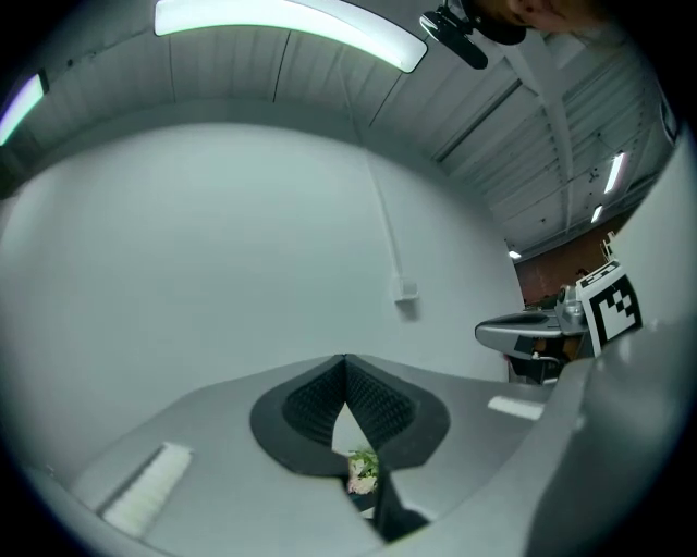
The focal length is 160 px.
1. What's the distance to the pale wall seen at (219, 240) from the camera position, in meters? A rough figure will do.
Approximately 0.40 m
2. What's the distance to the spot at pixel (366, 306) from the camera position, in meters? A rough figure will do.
Approximately 0.52 m
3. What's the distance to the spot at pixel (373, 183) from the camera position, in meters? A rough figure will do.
Approximately 0.74 m
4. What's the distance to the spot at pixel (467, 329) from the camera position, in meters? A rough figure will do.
Approximately 0.71 m
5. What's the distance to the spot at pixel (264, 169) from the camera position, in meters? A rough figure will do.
Approximately 0.53 m
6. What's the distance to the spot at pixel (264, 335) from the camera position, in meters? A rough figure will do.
Approximately 0.38 m
